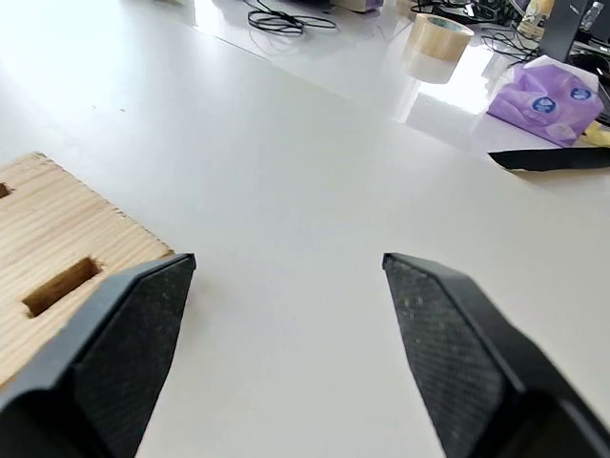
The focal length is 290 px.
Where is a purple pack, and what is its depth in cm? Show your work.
Location: (544, 95)
Edge pixels: (503, 77), (595, 119)
Size in pixels = sqrt((595 - 503)^2 + (119 - 77)^2) = 101 px
Physical size: about 12.5 cm
Distance from the camera = focal length * physical size / size in pixels = 290 * 12.5 / 101 = 35.9 cm
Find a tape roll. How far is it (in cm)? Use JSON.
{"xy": [438, 35], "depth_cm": 52.5}
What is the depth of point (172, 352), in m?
0.085
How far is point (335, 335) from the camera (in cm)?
16.4
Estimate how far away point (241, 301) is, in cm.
16.9
